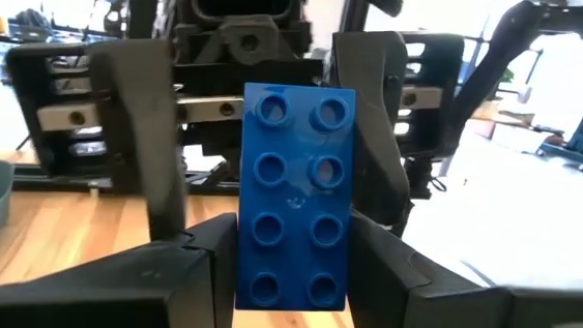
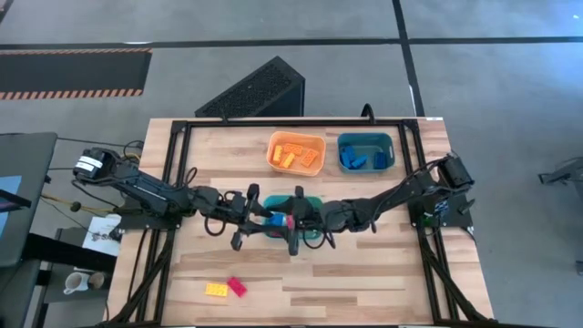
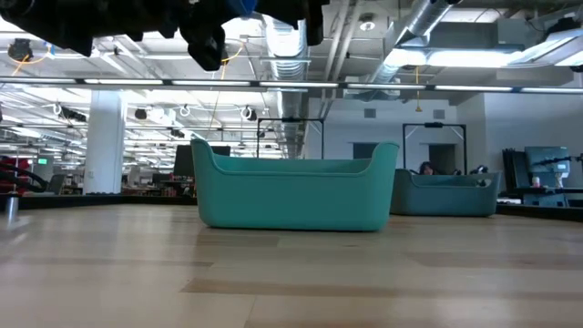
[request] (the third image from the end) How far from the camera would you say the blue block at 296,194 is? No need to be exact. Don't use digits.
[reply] four inches
